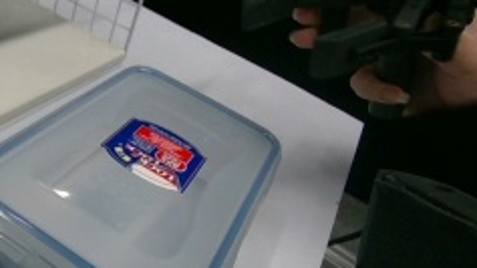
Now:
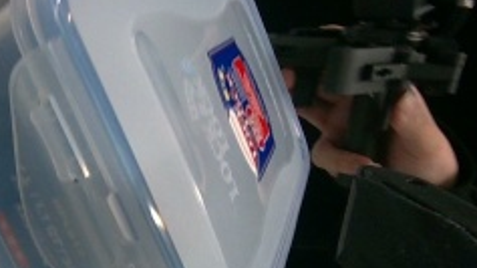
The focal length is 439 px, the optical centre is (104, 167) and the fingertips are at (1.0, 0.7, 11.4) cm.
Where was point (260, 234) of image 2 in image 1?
[192, 223]
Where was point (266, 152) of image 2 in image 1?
[190, 169]
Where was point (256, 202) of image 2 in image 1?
[178, 207]
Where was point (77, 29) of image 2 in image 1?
out of view
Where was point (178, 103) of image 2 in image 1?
[77, 188]
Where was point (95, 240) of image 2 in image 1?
out of view
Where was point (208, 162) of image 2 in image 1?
[114, 205]
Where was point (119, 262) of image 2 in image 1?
out of view
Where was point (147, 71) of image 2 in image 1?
[49, 185]
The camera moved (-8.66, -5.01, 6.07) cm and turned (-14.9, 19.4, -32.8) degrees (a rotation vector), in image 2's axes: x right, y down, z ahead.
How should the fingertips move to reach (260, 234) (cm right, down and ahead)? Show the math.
In image 1: (192, 223)
Lens distortion: small
Corrected for the turn = (192, 223) rotated by (14.9, -19.4, 32.8) degrees = (37, 110)
Parallax in x = 37 − 260 = -223 px
Pixels from centre = 37 − 104 = -67 px
Depth = (focal length × move right − pixels from centre × move ahead) / parallax = (439 × (-8.66) − (-67) × 6.07) / (-223) = (-3801.74 − (-406.69)) / (-223) = -3395.05 / (-223) = 15.2 cm
Right of the camera = (x − centre x) × depth / focal length = (260 − 104) × 15.2 / 439 = 5.4 cm
Down from the camera = (y − centre y) × depth / focal length = (234 − 167) × 15.2 / 439 = 2.3 cm
From the fingertips = (right, down, depth) − fingertips = (5.4, 2.3, 15.2) − (1.0, 0.7, 11.4) = (4.4, 1.6, 3.8) cm
Between the fingers? no
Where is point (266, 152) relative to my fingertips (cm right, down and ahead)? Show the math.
In image 1: (190, 169)
Lens distortion: small
Corrected for the turn = (190, 169) rotated by (14.9, -19.4, 32.8) degrees = (65, 63)
Parallax in x = 65 − 266 = -201 px
Pixels from centre = 65 − 104 = -39 px
Depth = (focal length × move right − pixels from centre × move ahead) / parallax = (439 × (-8.66) − (-39) × 6.07) / (-201) = (-3801.74 − (-236.73)) / (-201) = -3565.01 / (-201) = 17.7 cm
Right of the camera = (x − centre x) × depth / focal length = (266 − 104) × 17.7 / 439 = 6.5 cm
Down from the camera = (y − centre y) × depth / focal length = (152 − 167) × 17.7 / 439 = -0.6 cm
From the fingertips = (right, down, depth) − fingertips = (6.5, -0.6, 17.7) − (1.0, 0.7, 11.4) = (5.5, -1.3, 6.3) cm
Between the fingers? no
